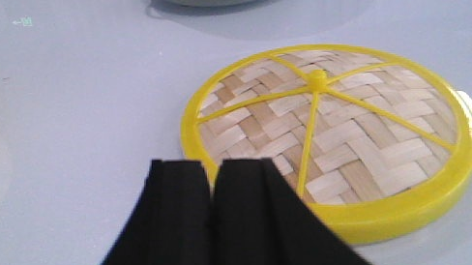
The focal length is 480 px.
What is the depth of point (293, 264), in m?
0.073
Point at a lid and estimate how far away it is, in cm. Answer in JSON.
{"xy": [366, 131], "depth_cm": 32.7}
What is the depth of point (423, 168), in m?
0.304
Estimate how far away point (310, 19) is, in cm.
56.0
